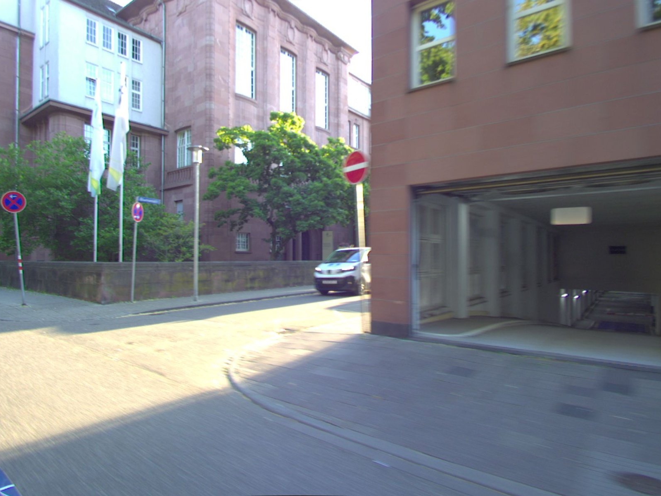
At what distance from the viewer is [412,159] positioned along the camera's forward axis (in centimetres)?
685

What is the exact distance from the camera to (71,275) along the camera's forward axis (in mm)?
13074

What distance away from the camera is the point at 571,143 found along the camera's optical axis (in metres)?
5.61

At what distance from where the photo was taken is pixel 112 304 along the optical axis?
11830mm

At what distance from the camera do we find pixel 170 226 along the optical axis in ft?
57.8

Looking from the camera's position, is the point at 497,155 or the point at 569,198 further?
the point at 569,198

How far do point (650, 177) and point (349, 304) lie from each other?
8.08m

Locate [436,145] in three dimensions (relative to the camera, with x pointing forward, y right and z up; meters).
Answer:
(6.59, 1.65, 1.56)

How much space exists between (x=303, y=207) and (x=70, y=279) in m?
10.3

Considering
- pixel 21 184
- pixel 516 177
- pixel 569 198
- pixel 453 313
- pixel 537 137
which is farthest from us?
pixel 21 184

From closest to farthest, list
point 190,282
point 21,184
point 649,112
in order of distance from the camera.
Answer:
1. point 649,112
2. point 190,282
3. point 21,184

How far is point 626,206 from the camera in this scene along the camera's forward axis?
1296 centimetres

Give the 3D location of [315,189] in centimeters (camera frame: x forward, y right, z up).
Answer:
(2081, -80, 285)

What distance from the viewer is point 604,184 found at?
8.63 meters

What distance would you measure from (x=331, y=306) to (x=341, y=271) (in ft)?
10.6

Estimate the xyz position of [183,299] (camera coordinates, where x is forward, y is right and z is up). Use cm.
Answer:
(1354, -495, -170)

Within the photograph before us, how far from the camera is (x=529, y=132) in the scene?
19.4ft

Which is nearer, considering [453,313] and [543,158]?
[543,158]

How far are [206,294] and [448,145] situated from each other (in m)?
11.0

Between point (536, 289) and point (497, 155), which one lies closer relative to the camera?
point (497, 155)

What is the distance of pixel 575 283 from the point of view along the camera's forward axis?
24030mm

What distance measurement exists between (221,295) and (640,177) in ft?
40.8

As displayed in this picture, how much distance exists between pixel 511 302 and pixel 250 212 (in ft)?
45.3
